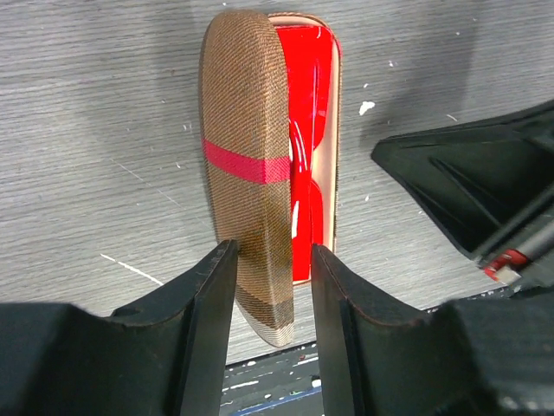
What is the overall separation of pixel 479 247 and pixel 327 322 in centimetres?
10.9

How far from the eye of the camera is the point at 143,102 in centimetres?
17.3

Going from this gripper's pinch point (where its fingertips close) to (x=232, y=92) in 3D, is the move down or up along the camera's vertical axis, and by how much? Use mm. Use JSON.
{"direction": "up", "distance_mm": 62}

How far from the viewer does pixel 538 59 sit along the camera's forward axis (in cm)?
22.0

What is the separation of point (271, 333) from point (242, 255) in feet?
0.131

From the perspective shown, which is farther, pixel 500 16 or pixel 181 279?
pixel 500 16

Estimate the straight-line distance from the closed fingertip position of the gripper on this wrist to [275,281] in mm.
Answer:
14

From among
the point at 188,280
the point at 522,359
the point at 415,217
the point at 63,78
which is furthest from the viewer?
the point at 415,217

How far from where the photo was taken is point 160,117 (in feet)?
0.584

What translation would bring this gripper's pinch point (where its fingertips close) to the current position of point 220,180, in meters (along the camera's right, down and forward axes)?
(-0.025, -0.030, 0.010)

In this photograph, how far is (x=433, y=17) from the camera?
191 millimetres

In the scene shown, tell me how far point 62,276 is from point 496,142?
24.5 cm

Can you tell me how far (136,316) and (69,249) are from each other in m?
0.160

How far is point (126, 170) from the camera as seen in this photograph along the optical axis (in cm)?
18.6

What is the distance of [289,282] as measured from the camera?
152mm

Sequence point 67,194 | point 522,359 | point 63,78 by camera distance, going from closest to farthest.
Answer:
point 522,359 < point 63,78 < point 67,194

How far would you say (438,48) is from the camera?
20.0 cm

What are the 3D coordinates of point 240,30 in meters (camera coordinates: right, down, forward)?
(-0.014, -0.066, 0.124)

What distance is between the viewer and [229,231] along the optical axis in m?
0.162

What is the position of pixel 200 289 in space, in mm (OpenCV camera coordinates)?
(-20, 21, 90)

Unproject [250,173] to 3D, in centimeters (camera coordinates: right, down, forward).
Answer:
(-1.1, -1.4, 13.5)

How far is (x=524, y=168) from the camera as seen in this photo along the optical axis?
0.479 ft

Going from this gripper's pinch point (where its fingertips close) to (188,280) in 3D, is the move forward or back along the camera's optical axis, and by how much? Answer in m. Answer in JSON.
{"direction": "back", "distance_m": 0.053}

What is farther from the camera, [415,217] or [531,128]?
[415,217]

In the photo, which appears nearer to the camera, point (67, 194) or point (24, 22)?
point (24, 22)

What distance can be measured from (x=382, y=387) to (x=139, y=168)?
0.554 feet

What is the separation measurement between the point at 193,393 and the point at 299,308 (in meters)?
0.199
